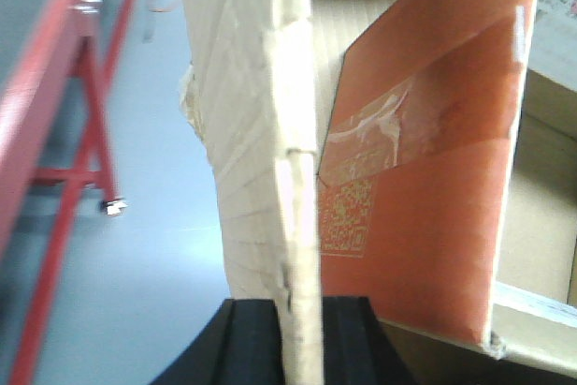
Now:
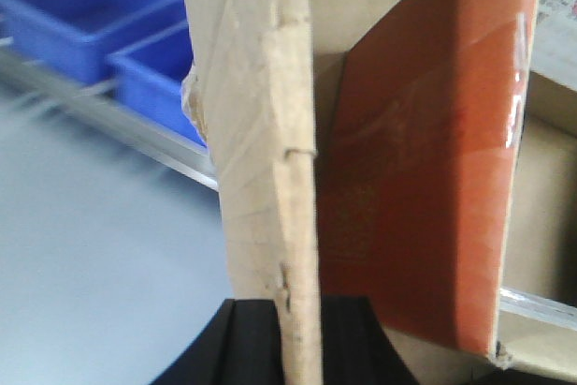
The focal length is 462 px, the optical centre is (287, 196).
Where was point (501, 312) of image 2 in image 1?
[495, 304]
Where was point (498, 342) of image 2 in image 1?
[492, 332]
